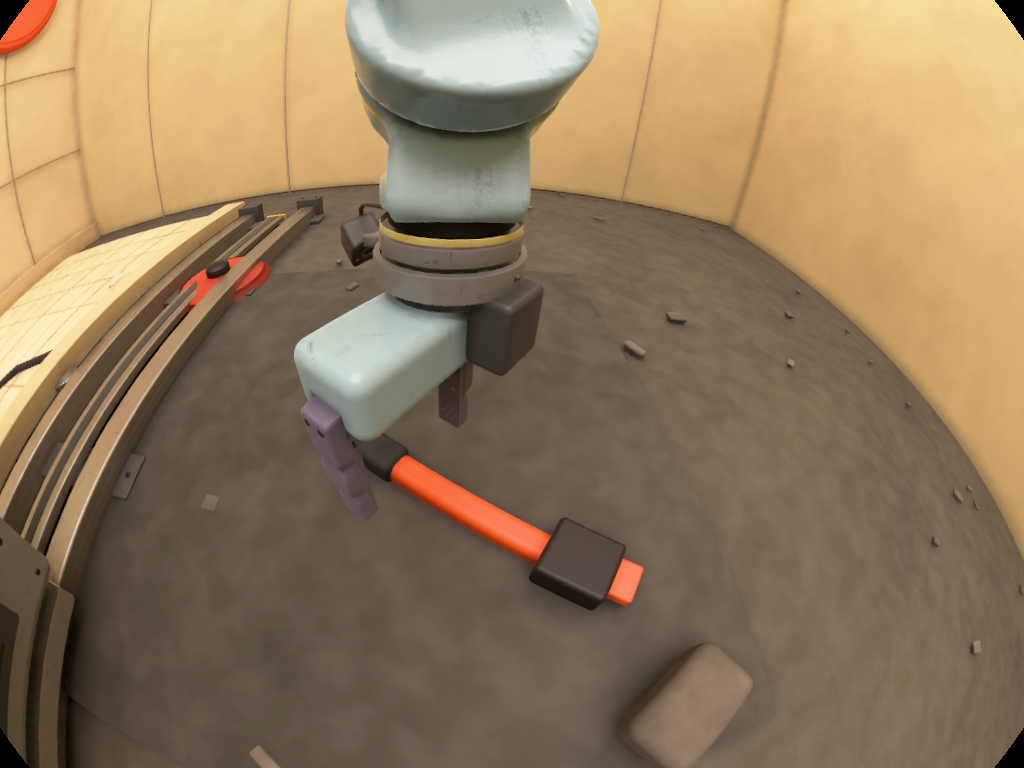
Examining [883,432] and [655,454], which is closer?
[655,454]

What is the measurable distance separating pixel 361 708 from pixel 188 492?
0.260m

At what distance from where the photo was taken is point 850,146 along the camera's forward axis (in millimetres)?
725

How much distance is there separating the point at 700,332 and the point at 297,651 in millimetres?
711

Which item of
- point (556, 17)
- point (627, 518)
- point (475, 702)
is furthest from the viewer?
point (627, 518)

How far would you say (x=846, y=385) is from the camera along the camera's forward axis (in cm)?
56.4

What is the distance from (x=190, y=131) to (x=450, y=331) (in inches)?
68.77

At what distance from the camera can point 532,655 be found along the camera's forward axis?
0.216 m

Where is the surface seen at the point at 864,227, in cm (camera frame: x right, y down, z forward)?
(119.5, -53.0, 77.2)

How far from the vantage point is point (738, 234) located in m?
1.418

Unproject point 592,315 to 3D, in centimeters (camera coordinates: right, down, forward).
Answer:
(12.9, -11.0, 57.9)

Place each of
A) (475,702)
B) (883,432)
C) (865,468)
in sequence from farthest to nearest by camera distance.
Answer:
(883,432) → (865,468) → (475,702)

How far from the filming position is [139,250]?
698 millimetres

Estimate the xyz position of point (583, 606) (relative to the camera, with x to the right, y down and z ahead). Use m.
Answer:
(0.055, 0.170, 0.246)

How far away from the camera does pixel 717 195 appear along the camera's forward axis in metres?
1.372

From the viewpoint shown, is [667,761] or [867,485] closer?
[667,761]

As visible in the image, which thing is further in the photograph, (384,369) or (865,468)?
(865,468)

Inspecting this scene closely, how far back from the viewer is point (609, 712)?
0.601 feet

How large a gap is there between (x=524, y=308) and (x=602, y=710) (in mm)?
269

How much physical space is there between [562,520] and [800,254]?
150.2 cm

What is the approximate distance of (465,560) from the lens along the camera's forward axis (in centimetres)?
26.9

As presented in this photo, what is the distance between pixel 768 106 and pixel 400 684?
81.66 inches

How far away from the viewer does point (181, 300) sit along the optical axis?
47.0cm
